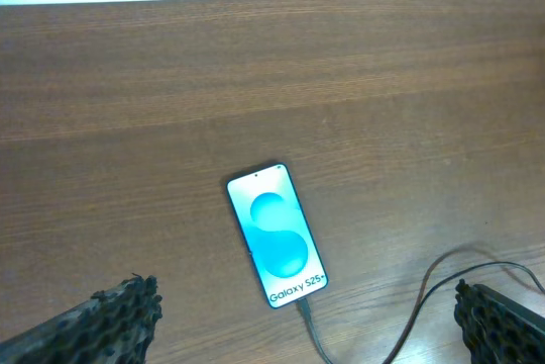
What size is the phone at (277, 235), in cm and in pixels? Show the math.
Physical size: about 15.5 cm
Edge pixels: (254, 172), (300, 296)
Apparent size = sqrt((300 - 254)^2 + (296 - 172)^2) = 132 px
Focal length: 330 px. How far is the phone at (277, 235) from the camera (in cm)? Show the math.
Distance = focal length * physical size / apparent size = 330 * 15.5 / 132 = 38.8 cm
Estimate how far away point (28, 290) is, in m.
0.332
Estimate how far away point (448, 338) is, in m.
0.432
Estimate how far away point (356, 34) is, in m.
0.442
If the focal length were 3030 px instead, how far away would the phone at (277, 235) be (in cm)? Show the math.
Distance = focal length * physical size / apparent size = 3030 * 15.5 / 132 = 355.8 cm
